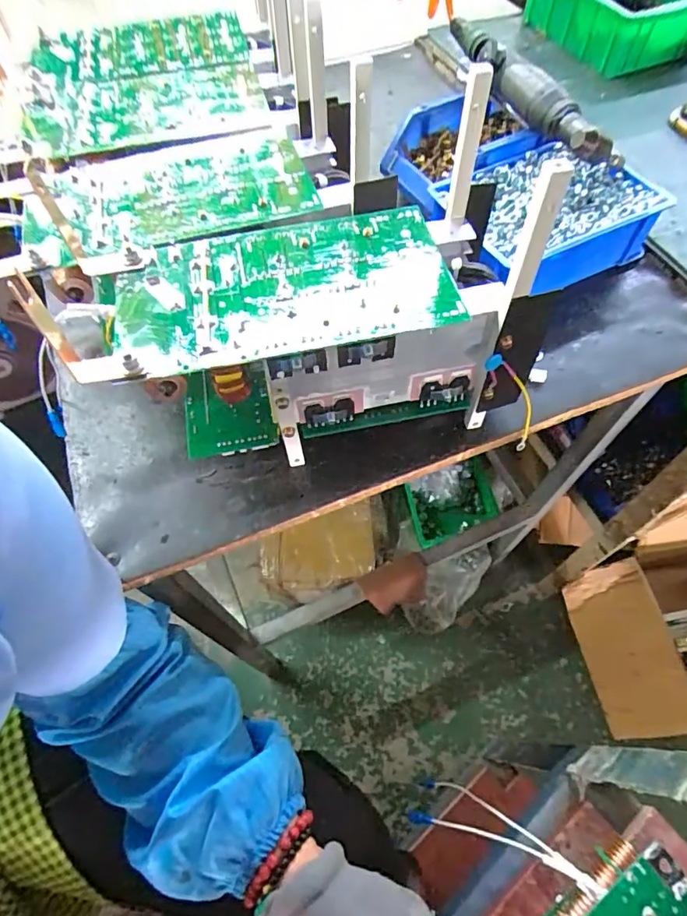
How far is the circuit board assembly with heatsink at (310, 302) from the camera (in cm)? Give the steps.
Edge pixels: (110, 338), (458, 289)
Physical size ≈ 26.8 cm
Size in the image = √((458 − 110)² + (338 − 289)²) = 351 px
Focal length ≈ 490 px
Distance = focal length × physical size / size in the image = 490 × 26.8 / 351 = 37.4 cm
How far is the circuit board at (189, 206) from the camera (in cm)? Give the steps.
Edge pixels: (22, 225), (308, 172)
Physical size ≈ 22.8 cm
Size in the image = √((308 − 22)² + (225 − 172)²) = 291 px
Distance = focal length × physical size / size in the image = 490 × 22.8 / 291 = 38.4 cm
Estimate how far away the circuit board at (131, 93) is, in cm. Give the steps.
Edge pixels: (25, 110), (256, 74)
Physical size ≈ 23.0 cm
Size in the image = √((256 − 25)² + (110 − 74)²) = 234 px
Distance = focal length × physical size / size in the image = 490 × 23.0 / 234 = 48.2 cm
